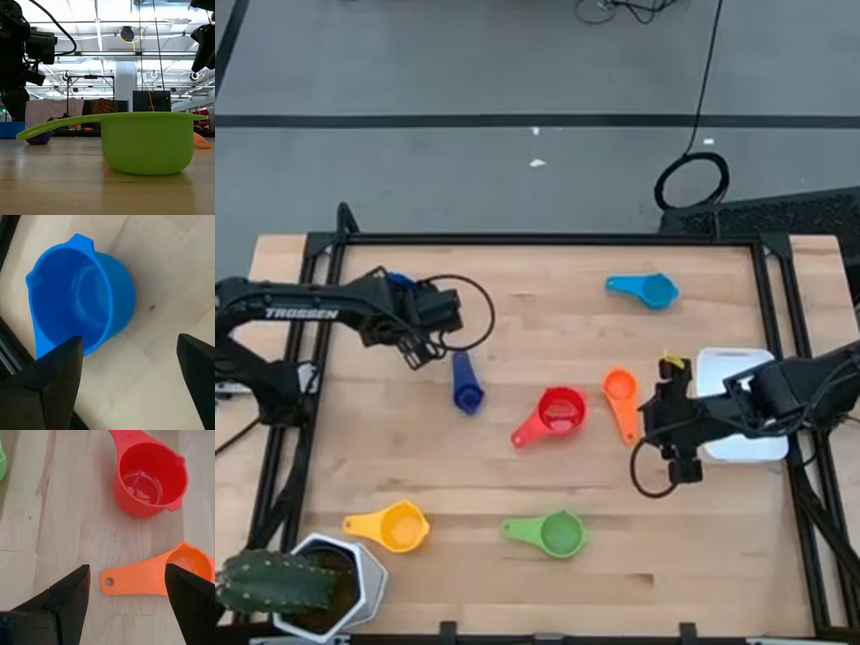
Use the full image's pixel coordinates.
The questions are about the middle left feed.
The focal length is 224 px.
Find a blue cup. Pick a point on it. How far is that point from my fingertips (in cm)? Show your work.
Where the fingertips would meet: pixel (132, 347), depth ~ 11.0 cm
Blue cup: pixel (79, 302), depth ~ 20.6 cm
Ahead = object depth - fingertip depth = 20.6 - 11.0 = 9.6 cm
Right of the fingertips ~ -4.0 cm
Down from the fingertips ~ -2.4 cm
Straight-line distance = sqrt(ahead**2 + right**2 + down**2) = sqrt(9.6**2 + (-4.0)**2 + (-2.4)**2) = 10.7 cm
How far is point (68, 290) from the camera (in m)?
0.200
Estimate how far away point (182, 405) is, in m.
0.174
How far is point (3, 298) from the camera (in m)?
0.278
